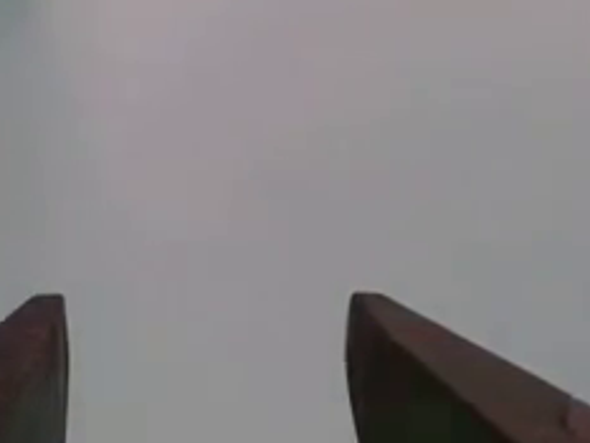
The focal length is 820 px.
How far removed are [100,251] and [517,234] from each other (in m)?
0.157

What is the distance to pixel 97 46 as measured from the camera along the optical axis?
420 millimetres

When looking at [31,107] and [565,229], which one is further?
[31,107]

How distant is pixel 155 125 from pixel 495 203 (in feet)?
0.484

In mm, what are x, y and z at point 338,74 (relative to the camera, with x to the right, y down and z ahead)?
(18, -70, 399)

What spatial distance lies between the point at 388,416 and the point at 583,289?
228 millimetres

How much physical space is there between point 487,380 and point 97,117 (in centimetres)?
31.7

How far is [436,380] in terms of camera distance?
8.4 centimetres

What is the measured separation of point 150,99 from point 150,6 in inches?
3.51

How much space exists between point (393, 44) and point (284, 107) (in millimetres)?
73

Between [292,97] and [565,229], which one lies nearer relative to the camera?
[565,229]

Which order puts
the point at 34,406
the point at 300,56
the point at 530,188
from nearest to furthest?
the point at 34,406 < the point at 530,188 < the point at 300,56

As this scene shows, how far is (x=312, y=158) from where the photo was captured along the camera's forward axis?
35.6cm

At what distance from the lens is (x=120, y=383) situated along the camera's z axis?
10.67 inches

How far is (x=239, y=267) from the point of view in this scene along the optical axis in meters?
0.309

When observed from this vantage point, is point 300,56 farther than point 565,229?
Yes

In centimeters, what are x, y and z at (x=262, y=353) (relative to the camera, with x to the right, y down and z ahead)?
(-1.2, 4.4, 28.2)

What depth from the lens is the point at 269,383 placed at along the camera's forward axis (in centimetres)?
27.4

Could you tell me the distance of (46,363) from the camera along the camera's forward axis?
8.3 centimetres

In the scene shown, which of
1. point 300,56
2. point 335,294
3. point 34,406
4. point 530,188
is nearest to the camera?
point 34,406

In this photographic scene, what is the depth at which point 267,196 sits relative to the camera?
1.111 ft

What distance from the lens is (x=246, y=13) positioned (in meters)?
0.441

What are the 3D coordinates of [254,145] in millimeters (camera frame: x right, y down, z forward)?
(-19, -33, 362)
